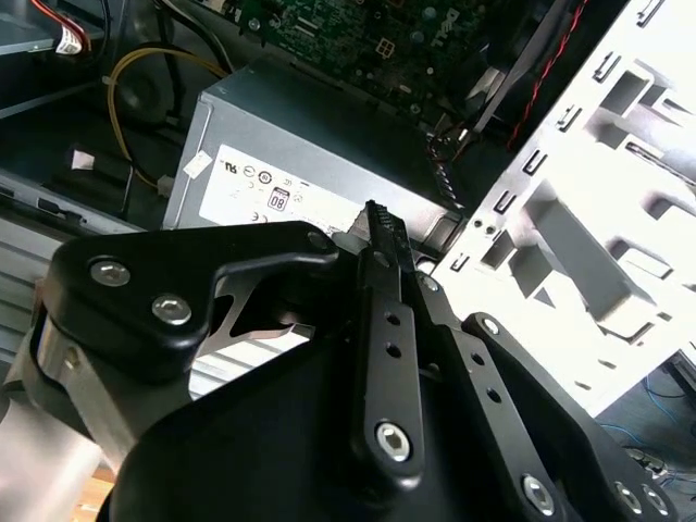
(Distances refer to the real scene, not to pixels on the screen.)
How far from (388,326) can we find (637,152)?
0.334 metres

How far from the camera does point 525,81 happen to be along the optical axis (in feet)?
0.602

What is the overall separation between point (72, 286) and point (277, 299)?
0.165 ft

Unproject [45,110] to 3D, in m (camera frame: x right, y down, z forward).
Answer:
(-0.211, -0.103, 0.298)

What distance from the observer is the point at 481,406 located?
7.9 cm

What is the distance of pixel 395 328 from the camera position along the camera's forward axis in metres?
0.092

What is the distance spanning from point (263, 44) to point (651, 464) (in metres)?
2.341

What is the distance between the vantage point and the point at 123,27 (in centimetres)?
31.3

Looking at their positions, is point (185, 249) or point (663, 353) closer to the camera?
point (185, 249)

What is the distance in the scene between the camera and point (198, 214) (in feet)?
0.741

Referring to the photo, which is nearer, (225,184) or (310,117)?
(225,184)

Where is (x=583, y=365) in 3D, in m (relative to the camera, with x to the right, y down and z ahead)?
(0.269, 0.123, 0.486)

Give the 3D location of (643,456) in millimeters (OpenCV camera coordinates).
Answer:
(1271, 852, 1825)

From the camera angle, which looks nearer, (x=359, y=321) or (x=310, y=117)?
(x=359, y=321)

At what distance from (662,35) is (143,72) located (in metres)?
0.387

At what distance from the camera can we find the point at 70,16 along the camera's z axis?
302 mm

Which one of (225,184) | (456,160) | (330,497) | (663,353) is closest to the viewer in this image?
(330,497)

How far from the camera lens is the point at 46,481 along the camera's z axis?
384 millimetres

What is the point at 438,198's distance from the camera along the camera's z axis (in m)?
0.224

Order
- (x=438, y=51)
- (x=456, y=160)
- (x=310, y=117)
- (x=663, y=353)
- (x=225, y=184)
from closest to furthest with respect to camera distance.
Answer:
(x=225, y=184) < (x=310, y=117) < (x=456, y=160) < (x=438, y=51) < (x=663, y=353)

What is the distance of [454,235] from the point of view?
0.221 metres

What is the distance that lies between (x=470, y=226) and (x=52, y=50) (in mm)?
271

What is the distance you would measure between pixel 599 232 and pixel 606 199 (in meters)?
0.033
